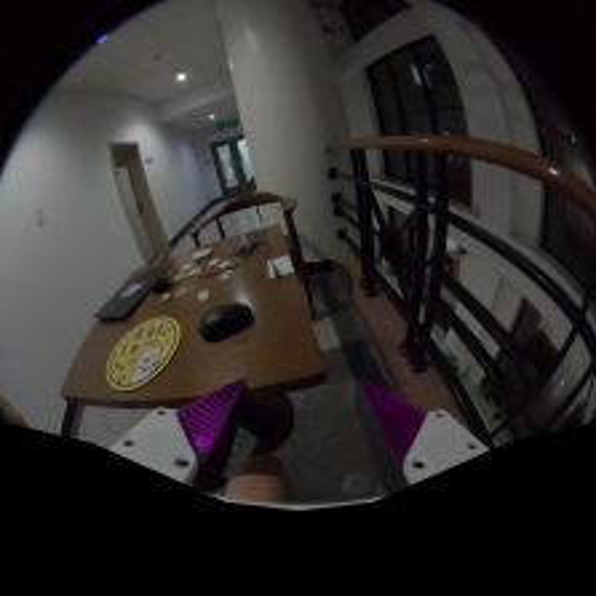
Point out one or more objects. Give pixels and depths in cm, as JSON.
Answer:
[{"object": "round yellow mat", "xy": [145, 348], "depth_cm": 41.6}, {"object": "white column", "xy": [268, 108], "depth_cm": 122.8}, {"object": "black mouse", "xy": [225, 319], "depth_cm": 41.5}, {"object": "brown wooden table", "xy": [167, 375], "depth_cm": 35.2}]

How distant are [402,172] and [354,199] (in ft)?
12.965

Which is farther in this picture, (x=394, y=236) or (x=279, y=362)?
(x=394, y=236)

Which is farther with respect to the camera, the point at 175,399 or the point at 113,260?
the point at 113,260

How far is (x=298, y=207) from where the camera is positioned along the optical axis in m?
1.666

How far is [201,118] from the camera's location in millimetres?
3967

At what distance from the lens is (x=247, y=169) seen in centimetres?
606.3

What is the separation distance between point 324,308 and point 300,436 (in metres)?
0.951

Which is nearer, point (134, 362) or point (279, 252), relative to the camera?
point (134, 362)

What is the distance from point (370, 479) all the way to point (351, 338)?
0.902 metres

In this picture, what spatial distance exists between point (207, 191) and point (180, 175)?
197.8 centimetres

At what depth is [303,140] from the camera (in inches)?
53.03

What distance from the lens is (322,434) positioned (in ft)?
3.100

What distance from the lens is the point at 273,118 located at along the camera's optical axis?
127.8cm

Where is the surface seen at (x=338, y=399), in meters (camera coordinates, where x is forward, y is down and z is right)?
(1.085, 0.509, 0.200)

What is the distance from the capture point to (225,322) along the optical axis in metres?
0.414

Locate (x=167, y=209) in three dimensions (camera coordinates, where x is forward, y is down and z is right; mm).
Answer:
(3631, -1640, -2438)

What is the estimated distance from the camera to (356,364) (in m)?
1.241
